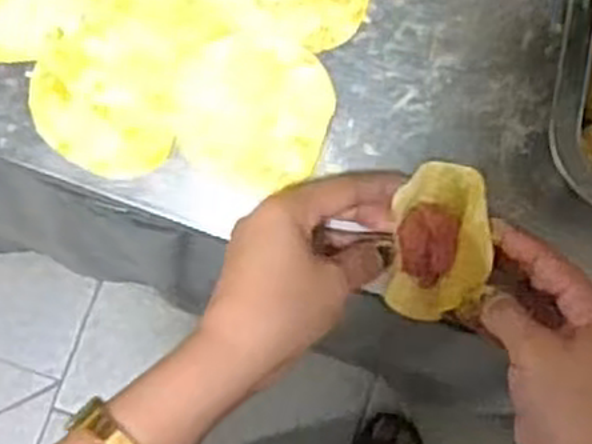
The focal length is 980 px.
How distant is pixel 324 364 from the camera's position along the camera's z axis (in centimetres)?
137.1

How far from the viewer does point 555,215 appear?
53.9 cm

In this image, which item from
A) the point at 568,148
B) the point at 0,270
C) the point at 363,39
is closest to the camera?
the point at 568,148

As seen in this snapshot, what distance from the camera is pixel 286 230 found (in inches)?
17.42

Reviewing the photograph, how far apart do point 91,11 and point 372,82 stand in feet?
0.503

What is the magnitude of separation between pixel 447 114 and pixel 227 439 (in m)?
0.928

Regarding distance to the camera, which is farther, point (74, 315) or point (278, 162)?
point (74, 315)

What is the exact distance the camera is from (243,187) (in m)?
0.518

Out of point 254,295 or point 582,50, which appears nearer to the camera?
point 254,295

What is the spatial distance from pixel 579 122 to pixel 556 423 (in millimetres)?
152

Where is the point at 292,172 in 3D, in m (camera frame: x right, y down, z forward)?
(-0.001, -0.026, 0.519)

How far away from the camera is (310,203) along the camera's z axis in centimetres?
46.2

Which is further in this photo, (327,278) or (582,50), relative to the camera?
(582,50)

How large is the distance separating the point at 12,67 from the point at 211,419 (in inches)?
9.14

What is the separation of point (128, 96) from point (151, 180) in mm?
45

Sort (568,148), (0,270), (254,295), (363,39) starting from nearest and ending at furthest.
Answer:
(254,295) < (568,148) < (363,39) < (0,270)

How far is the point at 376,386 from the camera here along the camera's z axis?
4.254 ft

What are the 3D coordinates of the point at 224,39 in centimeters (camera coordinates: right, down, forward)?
(-3.7, -9.6, 53.0)

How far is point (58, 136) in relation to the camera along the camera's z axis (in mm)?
517

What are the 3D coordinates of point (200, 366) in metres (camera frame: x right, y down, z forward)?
(-0.040, 0.061, 0.413)

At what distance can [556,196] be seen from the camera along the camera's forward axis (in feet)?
1.760

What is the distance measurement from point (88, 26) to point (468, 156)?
0.213 meters

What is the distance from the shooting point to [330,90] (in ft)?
1.731
